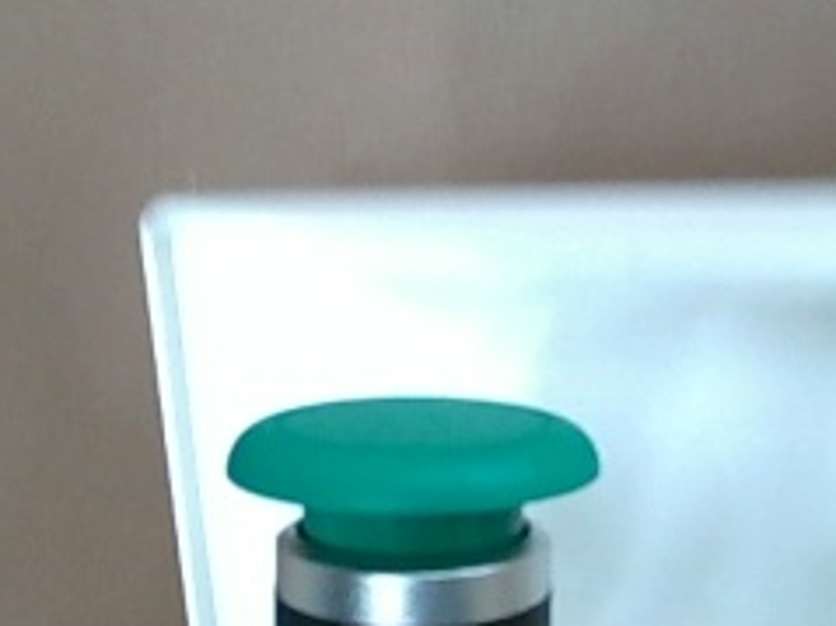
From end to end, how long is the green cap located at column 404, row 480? 3.4cm
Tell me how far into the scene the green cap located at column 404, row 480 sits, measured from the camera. 12.8cm
